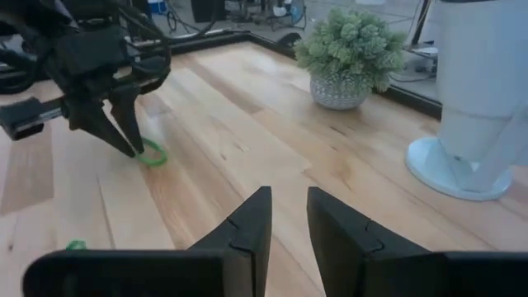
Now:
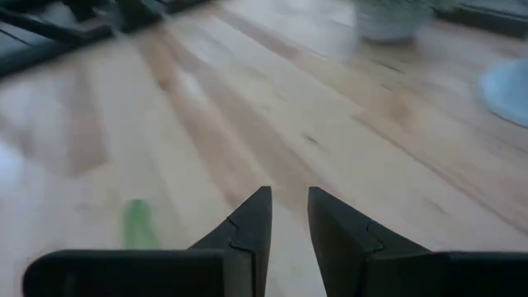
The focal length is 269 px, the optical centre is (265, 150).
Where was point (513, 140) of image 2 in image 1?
[431, 202]
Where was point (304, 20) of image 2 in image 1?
[268, 82]
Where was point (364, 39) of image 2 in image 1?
[317, 104]
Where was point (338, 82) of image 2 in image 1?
[292, 139]
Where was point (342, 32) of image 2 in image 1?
[300, 96]
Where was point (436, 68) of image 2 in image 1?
[374, 135]
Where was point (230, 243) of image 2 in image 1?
on the gripper
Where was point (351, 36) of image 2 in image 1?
[307, 101]
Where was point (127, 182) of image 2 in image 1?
[71, 222]
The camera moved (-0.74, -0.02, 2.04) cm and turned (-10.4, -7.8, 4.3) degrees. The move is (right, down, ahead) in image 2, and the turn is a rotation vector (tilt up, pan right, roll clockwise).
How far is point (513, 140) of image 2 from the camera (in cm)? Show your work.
Same point in image 1: (431, 202)
Lens distortion: small
With the camera's turn undone = (431, 202) rotated by (10.4, 7.8, -4.3) degrees = (485, 140)
Parallax in x = 485 - 513 = -28 px
Pixels from centre = 485 - 265 = 220 px
Depth = (focal length * move right - pixels from centre * move ahead) / parallax = (269 * (-0.74) - 220 * 2.04) / (-28) = (-199.06 - 448.8) / (-28) = -647.86 / (-28) = 23.1 cm
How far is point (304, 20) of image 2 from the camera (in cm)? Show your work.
Same point in image 1: (268, 82)
Lens distortion: small
With the camera's turn undone = (268, 82) rotated by (10.4, 7.8, -4.3) degrees = (299, 24)
Parallax in x = 299 - 304 = -5 px, too small to triangulate
Estimated depth ≈ 47.3 cm
